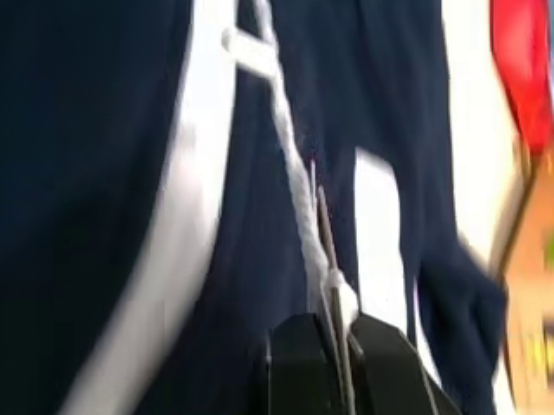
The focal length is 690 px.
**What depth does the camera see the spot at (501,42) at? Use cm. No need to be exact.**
It's roughly 59 cm from the lens.

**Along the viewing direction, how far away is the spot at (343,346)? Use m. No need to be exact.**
It's 0.08 m away.

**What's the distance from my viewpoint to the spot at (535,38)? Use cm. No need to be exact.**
58 cm from the camera.

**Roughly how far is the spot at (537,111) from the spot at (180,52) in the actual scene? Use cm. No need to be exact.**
~53 cm

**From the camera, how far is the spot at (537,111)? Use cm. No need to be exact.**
I'd say 62 cm.

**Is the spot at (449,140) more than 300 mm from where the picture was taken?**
Yes.

